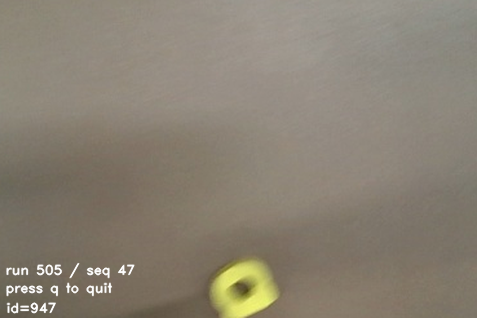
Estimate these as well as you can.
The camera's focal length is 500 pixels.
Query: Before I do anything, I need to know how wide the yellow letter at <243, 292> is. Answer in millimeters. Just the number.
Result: 32
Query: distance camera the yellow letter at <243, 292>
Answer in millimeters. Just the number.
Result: 237
